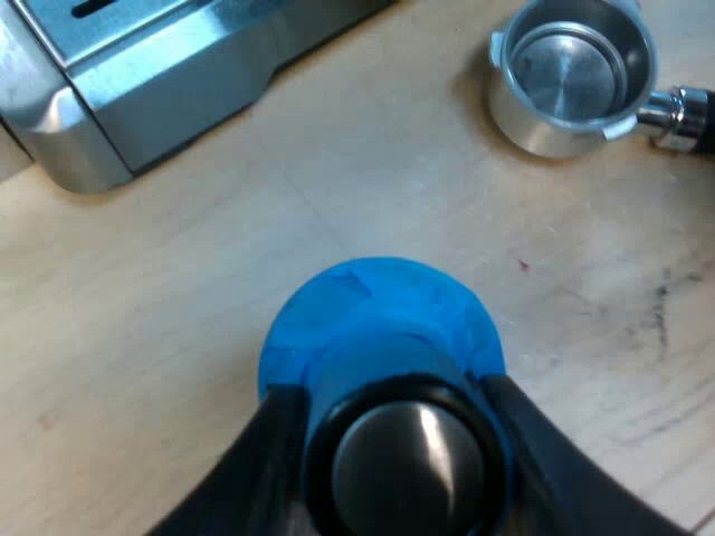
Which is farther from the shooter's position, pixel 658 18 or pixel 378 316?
pixel 658 18

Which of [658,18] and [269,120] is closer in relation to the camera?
[269,120]

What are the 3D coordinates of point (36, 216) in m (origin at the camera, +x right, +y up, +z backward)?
(-0.124, 0.026, -0.257)

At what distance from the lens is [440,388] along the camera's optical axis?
7.9 cm

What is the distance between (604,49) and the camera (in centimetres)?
26.9

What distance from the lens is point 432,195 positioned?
28.0 cm

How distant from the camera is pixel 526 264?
279mm

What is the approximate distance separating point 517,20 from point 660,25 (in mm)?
96

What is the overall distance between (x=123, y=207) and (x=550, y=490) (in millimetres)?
222

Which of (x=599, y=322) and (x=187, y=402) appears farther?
(x=599, y=322)

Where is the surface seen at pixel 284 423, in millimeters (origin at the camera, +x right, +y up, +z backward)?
(-12, -21, -101)

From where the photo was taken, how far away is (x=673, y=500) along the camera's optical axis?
26.6cm

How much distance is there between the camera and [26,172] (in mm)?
260

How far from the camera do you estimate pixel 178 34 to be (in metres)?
0.221

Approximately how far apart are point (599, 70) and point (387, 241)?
108 millimetres

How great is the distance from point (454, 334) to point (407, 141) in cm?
16.8

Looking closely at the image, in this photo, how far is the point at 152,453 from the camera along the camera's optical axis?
24.5 cm
